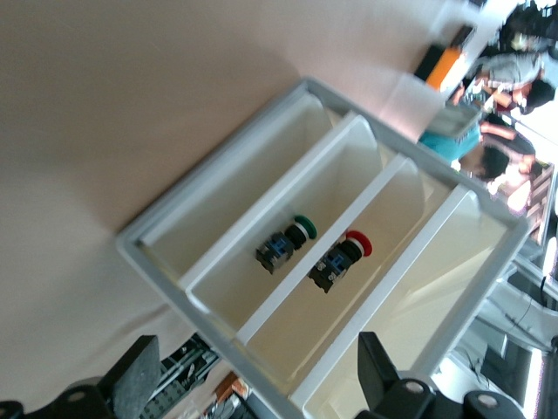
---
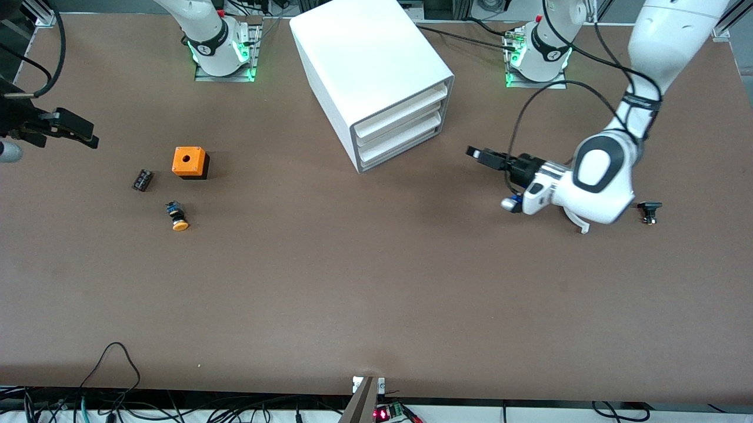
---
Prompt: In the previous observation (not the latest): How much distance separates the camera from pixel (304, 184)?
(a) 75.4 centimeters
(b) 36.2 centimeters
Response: (b)

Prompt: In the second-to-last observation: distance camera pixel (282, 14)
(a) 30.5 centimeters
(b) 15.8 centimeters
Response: (a)

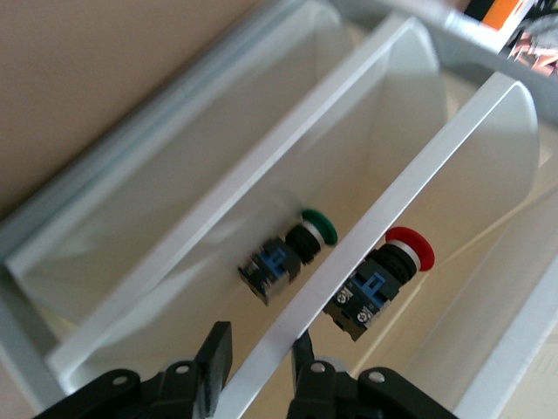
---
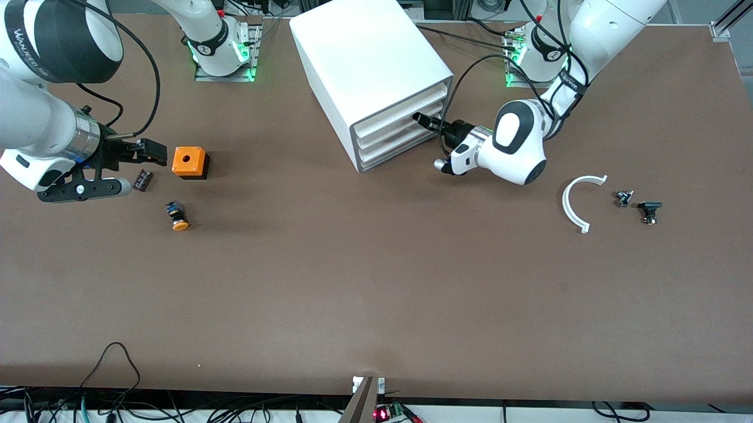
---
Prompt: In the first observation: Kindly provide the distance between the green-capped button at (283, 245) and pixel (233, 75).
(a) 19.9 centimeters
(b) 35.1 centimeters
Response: (a)

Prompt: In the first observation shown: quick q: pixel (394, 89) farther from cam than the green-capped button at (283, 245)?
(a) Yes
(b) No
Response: (a)

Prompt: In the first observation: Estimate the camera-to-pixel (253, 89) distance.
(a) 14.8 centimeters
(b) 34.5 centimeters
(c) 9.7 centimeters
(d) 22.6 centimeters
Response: (b)

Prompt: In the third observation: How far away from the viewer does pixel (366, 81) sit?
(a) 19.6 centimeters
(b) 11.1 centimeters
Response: (a)

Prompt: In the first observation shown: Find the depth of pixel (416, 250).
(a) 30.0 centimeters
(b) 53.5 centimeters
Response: (a)

